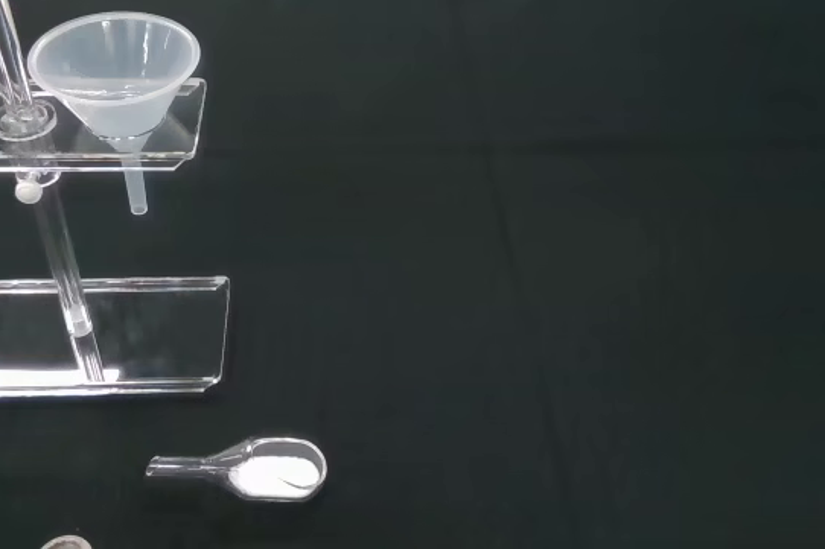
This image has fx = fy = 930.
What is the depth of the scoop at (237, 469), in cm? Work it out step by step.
Actual span ≈ 10.8 cm
Endpoints: (146, 469), (326, 469)
Span in pixels = 326 - 146 = 180 px
Depth = focal length × actual span / span in pixels = 930 × 10.8 / 180 = 55.8 cm
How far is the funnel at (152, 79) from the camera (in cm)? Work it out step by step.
Actual span ≈ 7.4 cm
Endpoints: (88, 127), (198, 46)
Span in pixels = √((198 - 88)² + (127 - 46)²) = 137 px
Depth = focal length × actual span / span in pixels = 930 × 7.4 / 137 = 50.2 cm
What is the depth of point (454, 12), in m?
0.983
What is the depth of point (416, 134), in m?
0.822
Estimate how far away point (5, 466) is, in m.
0.567
